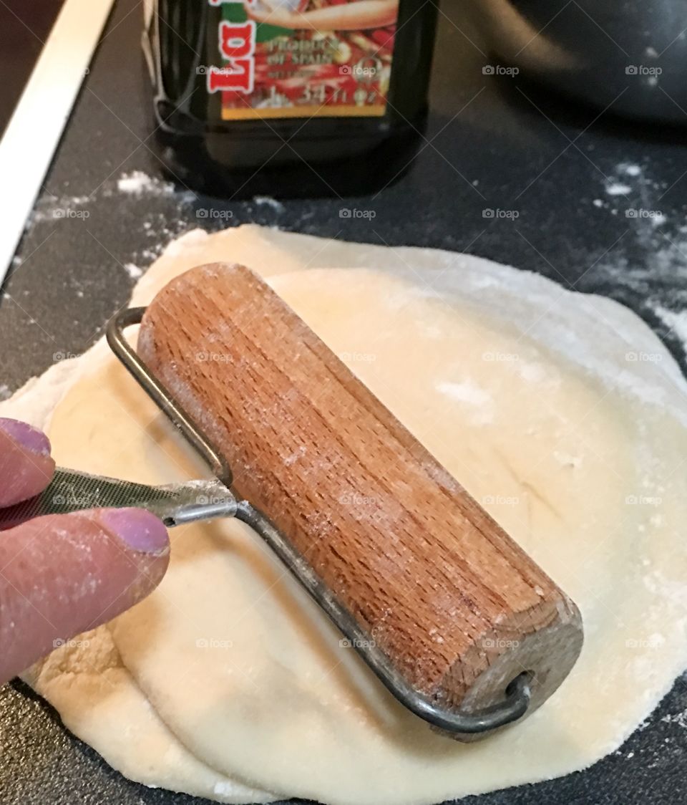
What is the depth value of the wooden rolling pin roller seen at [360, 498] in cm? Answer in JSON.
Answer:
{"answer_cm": 23.1}
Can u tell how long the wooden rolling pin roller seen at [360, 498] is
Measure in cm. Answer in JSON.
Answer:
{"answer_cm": 10.4}
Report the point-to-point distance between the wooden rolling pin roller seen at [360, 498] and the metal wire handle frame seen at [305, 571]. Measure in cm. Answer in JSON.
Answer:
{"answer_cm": 1.7}
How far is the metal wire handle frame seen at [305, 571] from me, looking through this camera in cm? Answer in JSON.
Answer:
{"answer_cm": 23.2}
